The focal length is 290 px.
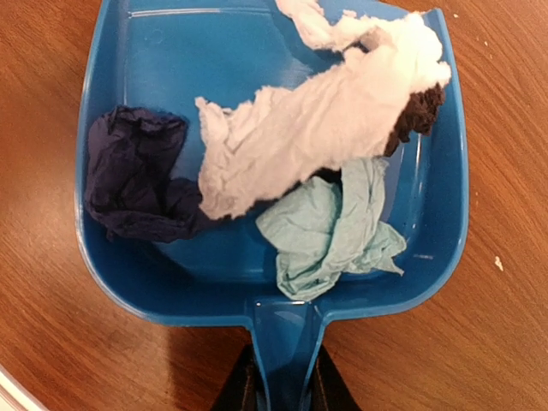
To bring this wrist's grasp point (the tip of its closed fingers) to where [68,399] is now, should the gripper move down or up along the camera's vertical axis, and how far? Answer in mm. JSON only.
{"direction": "down", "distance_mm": 32}

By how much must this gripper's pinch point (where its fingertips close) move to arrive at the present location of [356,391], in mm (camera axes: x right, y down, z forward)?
(31, 23, 7)

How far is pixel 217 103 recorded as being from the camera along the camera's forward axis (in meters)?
0.089

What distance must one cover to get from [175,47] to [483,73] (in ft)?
0.459

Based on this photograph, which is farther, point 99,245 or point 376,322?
point 376,322

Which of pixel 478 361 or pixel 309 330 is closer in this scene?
pixel 309 330

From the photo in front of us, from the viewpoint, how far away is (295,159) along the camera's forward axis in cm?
7.1

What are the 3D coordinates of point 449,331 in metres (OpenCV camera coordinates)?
(0.076, 0.057, 0.105)

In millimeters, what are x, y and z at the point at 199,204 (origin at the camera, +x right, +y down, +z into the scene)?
(-22, 0, 78)

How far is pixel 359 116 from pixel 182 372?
10.4cm

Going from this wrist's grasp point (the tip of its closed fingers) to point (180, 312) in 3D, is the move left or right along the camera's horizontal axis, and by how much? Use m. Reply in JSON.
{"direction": "left", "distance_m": 0.027}

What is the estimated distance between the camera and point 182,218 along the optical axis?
78 mm

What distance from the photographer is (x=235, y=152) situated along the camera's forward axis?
0.248 ft

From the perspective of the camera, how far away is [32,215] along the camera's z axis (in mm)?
85

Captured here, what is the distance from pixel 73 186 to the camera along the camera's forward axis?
87mm

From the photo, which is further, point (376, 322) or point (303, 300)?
point (376, 322)

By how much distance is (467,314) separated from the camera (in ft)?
0.347

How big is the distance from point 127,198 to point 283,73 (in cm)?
6.4

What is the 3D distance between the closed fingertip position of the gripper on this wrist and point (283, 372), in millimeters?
20

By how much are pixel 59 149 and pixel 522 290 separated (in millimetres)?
224

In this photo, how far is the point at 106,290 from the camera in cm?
6.4

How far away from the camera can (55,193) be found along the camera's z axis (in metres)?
0.086

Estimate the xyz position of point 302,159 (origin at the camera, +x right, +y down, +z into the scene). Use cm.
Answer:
(0.6, -1.1, 7.0)

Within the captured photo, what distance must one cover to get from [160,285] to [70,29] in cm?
11.3

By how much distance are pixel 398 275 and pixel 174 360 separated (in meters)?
0.087
